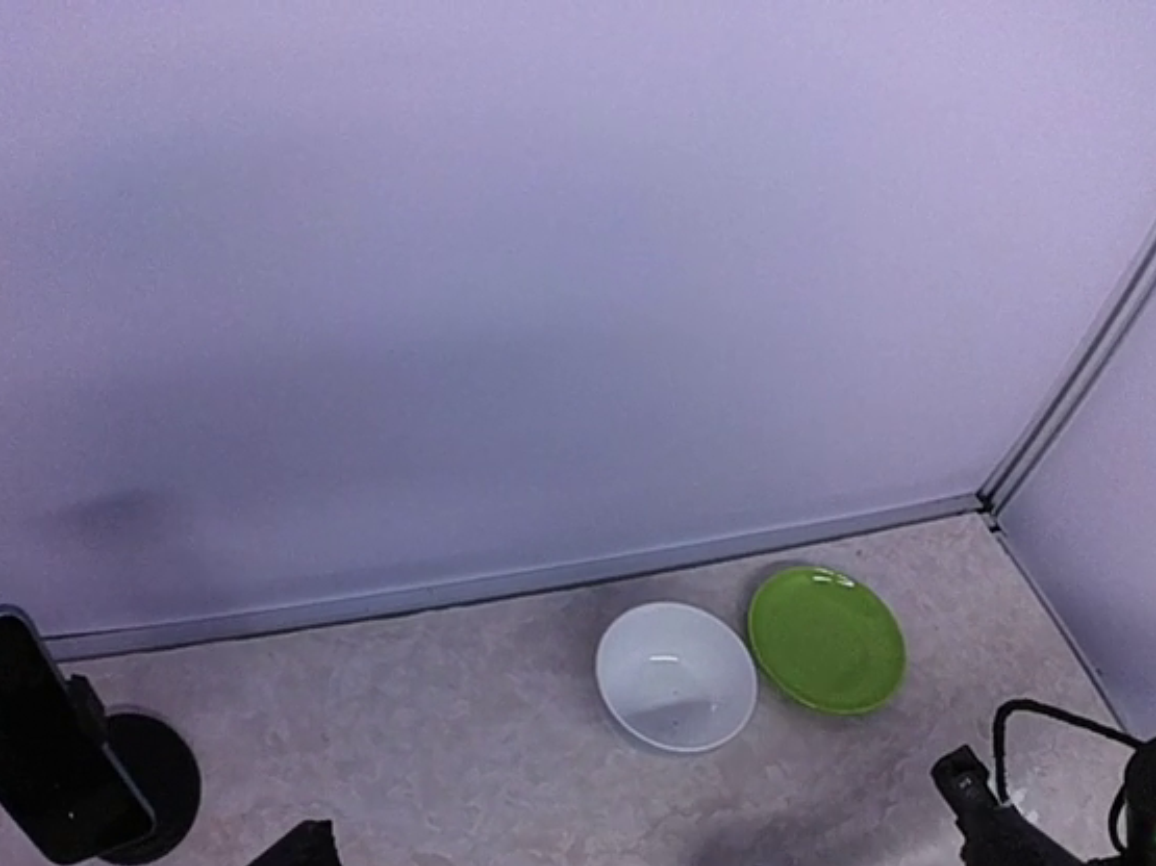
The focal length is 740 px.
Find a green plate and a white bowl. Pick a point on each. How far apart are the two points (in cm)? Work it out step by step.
Green plate: pixel (825, 640), depth ≈ 63.0 cm
White bowl: pixel (677, 681), depth ≈ 55.3 cm
Offset across the image ≈ 13.5 cm
Depth offset = 63.0 − 55.3 = 7.7 cm
Distance = √(offset across the image² + depth offset²) = √(13.5² + 7.7²) = 15.5 cm
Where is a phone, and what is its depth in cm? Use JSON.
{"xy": [53, 775], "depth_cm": 24.8}
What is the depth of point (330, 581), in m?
0.551
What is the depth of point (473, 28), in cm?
29.1
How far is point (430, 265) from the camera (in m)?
0.382
